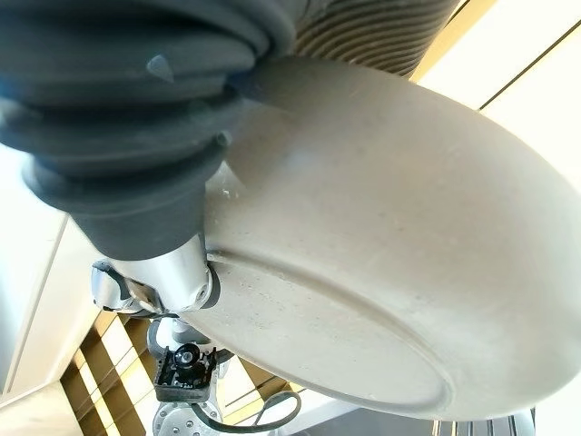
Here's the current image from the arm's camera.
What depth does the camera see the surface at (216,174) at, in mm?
84 mm

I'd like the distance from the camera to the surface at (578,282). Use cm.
6.7 cm

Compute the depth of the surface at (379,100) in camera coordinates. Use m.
0.066 m

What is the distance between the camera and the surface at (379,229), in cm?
6.8 cm

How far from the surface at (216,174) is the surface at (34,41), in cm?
4.7 cm

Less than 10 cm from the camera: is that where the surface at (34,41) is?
yes

